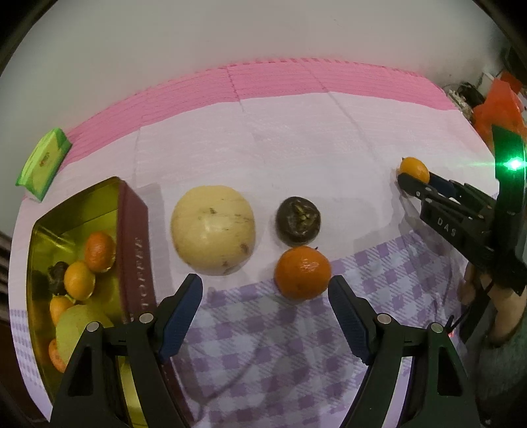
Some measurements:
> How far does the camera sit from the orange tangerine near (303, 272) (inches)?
4.8 inches
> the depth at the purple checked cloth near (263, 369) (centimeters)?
12.2 centimeters
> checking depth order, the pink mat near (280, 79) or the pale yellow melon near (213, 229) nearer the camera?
the pale yellow melon
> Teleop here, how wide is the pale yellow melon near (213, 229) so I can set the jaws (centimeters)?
5.9 centimeters
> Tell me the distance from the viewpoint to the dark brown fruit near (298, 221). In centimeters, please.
15.2 centimeters
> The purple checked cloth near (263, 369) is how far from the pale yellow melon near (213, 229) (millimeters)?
109 millimeters
